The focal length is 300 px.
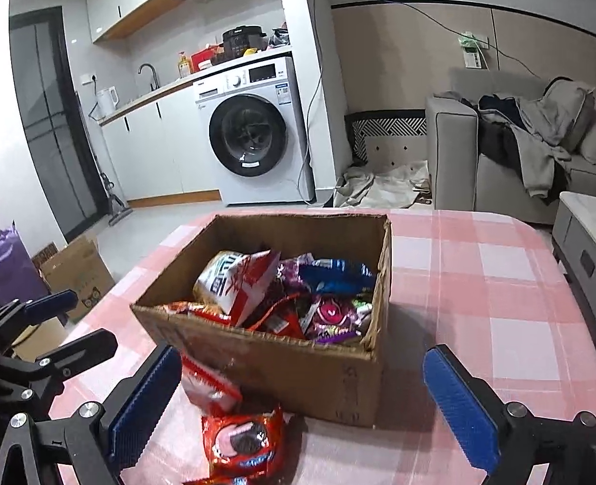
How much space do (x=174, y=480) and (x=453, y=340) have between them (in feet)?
1.114

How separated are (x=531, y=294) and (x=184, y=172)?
2.705 m

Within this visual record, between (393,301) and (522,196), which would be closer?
(393,301)

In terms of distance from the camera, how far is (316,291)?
29.4 cm

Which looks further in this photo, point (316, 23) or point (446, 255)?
point (316, 23)

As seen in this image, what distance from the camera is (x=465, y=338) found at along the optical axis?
11.54 inches

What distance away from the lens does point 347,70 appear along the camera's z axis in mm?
2189

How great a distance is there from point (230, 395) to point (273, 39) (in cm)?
217.5

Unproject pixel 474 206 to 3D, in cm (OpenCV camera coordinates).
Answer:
(100.0, -22.3, 145.9)

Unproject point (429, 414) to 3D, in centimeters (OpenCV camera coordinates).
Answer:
(12.7, 16.3, 22.7)

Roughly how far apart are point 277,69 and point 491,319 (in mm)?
1921

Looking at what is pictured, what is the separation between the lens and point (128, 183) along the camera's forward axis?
2.842 meters

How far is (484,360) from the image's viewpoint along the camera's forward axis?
0.261m

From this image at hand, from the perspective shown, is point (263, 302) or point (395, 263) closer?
point (263, 302)

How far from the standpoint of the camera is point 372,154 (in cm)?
247.9

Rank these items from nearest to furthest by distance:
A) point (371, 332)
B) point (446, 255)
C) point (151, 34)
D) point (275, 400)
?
point (371, 332) → point (275, 400) → point (446, 255) → point (151, 34)

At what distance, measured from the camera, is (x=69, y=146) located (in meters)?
2.249

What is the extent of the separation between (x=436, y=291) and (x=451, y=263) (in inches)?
2.95

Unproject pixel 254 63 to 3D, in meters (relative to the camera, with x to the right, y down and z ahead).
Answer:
(-0.301, -1.242, 1.757)

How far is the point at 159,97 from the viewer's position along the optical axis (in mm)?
2188

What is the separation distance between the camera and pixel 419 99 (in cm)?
209.0

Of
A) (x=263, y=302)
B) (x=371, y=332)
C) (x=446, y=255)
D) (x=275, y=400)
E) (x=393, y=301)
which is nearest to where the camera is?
(x=371, y=332)

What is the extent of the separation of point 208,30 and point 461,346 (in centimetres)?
318.4
